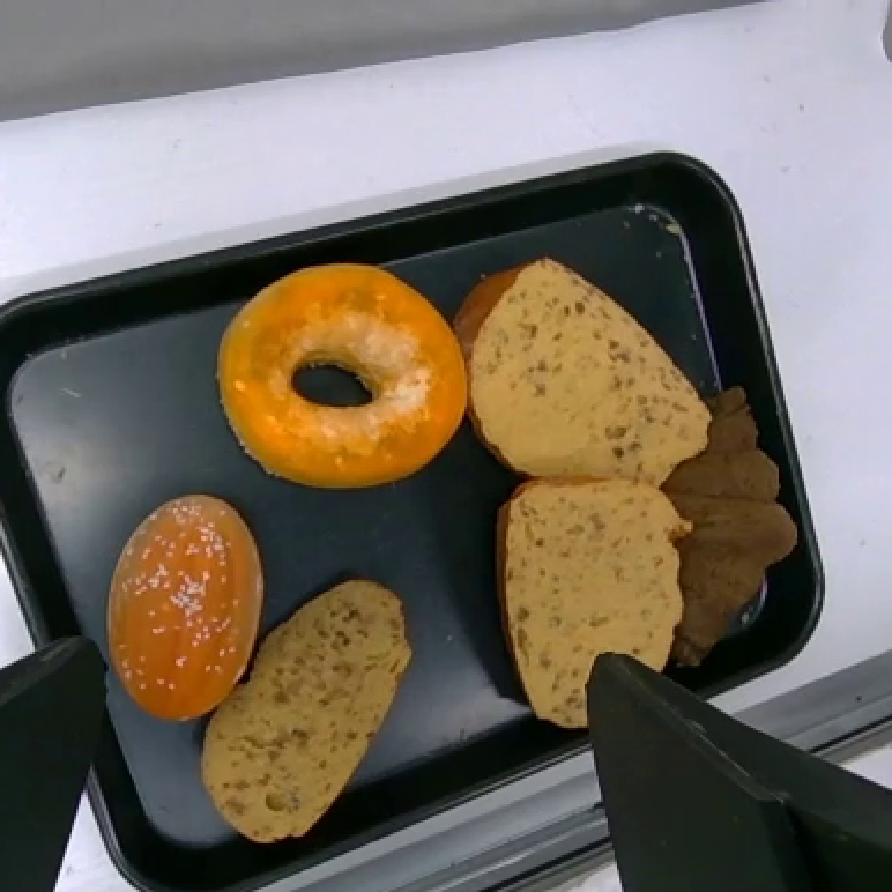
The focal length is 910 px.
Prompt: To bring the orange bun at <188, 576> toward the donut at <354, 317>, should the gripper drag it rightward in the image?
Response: yes

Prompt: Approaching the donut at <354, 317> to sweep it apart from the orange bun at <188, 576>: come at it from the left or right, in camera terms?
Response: left

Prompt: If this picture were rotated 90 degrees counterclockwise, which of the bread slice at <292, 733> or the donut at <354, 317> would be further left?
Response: the donut

